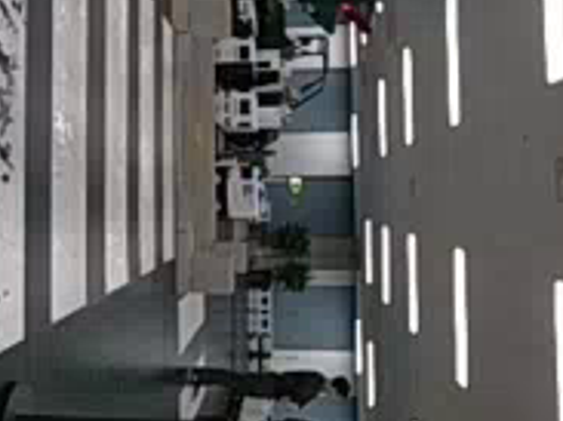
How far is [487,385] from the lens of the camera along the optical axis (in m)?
5.687

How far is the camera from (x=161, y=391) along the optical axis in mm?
5693

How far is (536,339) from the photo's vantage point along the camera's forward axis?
4.606 m

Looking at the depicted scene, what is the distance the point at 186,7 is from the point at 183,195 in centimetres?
188.2

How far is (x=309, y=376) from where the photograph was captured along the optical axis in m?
7.419

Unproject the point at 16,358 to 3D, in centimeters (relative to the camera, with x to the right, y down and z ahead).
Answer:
(-107.6, 60.3, 264.4)

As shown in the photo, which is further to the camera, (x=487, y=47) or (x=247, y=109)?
(x=247, y=109)

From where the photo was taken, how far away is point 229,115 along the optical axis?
9046 millimetres

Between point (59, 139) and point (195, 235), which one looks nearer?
point (59, 139)

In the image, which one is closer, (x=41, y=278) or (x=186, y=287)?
(x=41, y=278)

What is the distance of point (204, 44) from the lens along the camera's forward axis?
7596 mm

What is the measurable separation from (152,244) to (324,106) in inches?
324.71

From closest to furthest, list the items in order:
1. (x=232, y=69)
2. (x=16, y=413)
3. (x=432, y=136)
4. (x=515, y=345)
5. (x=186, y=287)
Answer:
(x=16, y=413) < (x=515, y=345) < (x=186, y=287) < (x=432, y=136) < (x=232, y=69)

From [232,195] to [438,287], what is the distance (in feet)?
9.989

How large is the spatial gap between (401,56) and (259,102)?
6.816 feet

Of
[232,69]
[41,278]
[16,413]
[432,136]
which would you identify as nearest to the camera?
[16,413]

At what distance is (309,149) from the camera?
13.096m

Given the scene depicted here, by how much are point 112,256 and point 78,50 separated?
1359 mm

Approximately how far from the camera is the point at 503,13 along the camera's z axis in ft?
16.508

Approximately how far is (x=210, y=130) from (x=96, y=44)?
3.964 metres

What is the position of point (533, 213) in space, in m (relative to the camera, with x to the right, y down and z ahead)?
(1.594, 0.007, 4.571)

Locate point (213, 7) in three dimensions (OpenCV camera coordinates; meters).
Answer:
(-0.686, -2.047, 6.575)

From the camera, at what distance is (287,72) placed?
10560 millimetres
